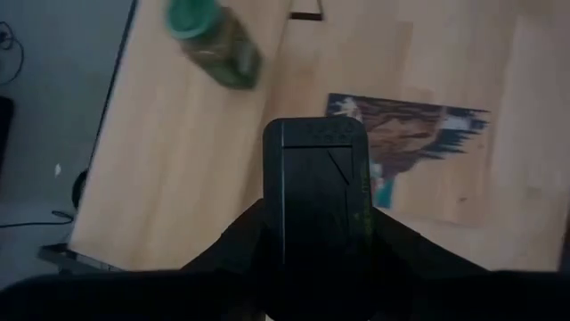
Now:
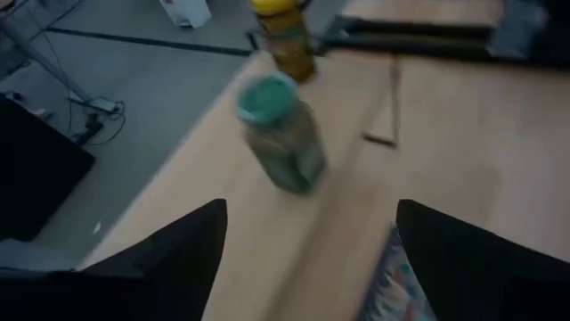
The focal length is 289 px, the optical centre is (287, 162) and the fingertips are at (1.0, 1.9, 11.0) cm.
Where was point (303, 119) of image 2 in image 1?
[231, 25]
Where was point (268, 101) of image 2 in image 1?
[195, 16]
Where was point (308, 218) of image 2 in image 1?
[258, 107]
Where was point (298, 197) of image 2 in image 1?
[245, 92]
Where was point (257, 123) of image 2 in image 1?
[191, 38]
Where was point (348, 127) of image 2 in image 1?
[273, 14]
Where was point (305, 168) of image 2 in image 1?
[244, 67]
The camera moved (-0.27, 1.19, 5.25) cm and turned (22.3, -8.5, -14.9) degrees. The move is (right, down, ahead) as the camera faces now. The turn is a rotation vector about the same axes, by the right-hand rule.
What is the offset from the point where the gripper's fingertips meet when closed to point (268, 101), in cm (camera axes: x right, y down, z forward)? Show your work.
Match in image 1: (195, 16)
Lens distortion: small
With the camera's turn undone = (195, 16) rotated by (-22.3, 8.5, 14.9) degrees = (269, 130)
Disparity in y = 130 - 101 = 29 px
Pixels from centre = 130 - 162 = -32 px
Depth = (focal length × move down - pixels from centre × move ahead) / disparity = (289 × 1.19 - (-32) × 5.25) / 29 = (343.91 - (-168)) / 29 = 511.91 / 29 = 17.7 cm
Right of the camera = (x - centre x) × depth / focal length = (268 - 287) × 17.7 / 289 = -1.2 cm
Down from the camera = (y - centre y) × depth / focal length = (101 - 162) × 17.7 / 289 = -3.7 cm
From the fingertips = (right, down, depth) - fingertips = (-1.2, -3.7, 17.7) - (1.0, 1.9, 11.0) = (-2.2, -5.6, 6.7) cm
Would the fingertips close on that exact spot? no
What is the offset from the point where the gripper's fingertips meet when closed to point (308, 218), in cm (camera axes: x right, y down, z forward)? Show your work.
Match in image 1: (258, 107)
Lens distortion: small
With the camera's turn undone = (258, 107) rotated by (-22.3, 8.5, 14.9) degrees = (301, 220)
Disparity in x = 301 - 308 = -7 px, too small to triangulate
Depth ≈ 25.0 cm
Right of the camera = (x - centre x) × depth / focal length = (308 - 287) × 25.0 / 289 = 1.8 cm
Down from the camera = (y - centre y) × depth / focal length = (218 - 162) × 25.0 / 289 = 4.8 cm
From the fingertips = (right, down, depth) - fingertips = (1.8, 4.8, 25.0) - (1.0, 1.9, 11.0) = (0.8, 2.9, 14.0) cm
Would the fingertips close on that exact spot? no
